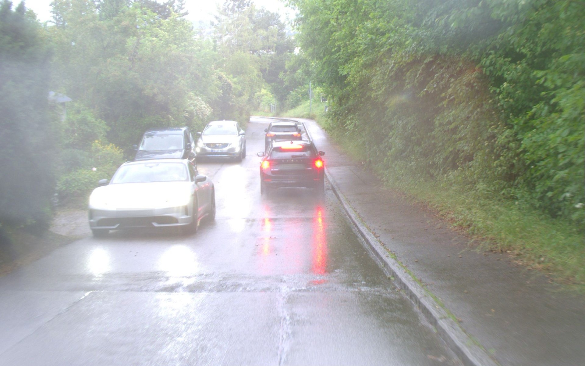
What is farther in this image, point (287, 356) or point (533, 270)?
point (533, 270)

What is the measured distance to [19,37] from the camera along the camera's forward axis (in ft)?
47.2

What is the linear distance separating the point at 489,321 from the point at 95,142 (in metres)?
22.1

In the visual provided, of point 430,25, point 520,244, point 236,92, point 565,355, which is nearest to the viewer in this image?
point 565,355

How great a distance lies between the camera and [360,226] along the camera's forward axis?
66.9ft

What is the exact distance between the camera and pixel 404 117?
26.4 m

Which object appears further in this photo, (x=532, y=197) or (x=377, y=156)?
(x=377, y=156)

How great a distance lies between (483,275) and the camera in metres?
11.9

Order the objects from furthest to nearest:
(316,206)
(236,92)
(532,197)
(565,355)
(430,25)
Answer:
(236,92), (316,206), (430,25), (532,197), (565,355)

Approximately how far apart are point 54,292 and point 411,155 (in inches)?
607

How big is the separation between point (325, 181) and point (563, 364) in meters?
20.4

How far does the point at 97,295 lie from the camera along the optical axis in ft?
38.5

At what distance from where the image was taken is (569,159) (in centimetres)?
1244

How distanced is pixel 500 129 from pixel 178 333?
26.9ft

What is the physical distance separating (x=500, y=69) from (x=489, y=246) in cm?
310

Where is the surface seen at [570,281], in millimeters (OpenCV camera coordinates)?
(2882, 1039, 10751)

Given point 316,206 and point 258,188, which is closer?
point 316,206

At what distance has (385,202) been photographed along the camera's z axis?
2437cm

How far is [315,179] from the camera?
89.5 feet

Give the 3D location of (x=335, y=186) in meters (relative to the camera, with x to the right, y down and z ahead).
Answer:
(1.22, 0.18, 28.28)

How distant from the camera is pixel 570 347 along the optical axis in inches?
297

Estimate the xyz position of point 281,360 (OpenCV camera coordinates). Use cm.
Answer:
(-8, 140, 816)

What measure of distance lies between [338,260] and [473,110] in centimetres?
545
